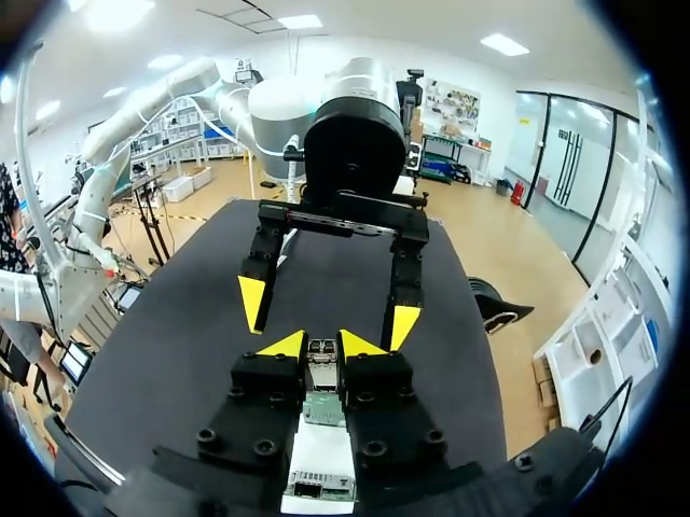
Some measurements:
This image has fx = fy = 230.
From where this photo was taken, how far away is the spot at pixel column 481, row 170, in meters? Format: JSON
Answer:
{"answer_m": 3.39}
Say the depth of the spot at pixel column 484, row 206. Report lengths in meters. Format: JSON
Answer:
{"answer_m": 2.65}
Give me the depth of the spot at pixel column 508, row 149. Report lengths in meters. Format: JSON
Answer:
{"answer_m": 3.04}
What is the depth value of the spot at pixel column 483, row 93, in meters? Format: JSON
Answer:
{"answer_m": 2.55}
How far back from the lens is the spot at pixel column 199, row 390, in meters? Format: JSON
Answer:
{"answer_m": 0.23}
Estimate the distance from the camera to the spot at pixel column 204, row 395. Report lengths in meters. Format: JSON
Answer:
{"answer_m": 0.23}
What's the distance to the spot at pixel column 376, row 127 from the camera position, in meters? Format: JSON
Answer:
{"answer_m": 0.12}
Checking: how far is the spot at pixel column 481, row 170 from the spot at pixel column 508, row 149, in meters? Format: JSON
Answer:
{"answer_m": 0.82}
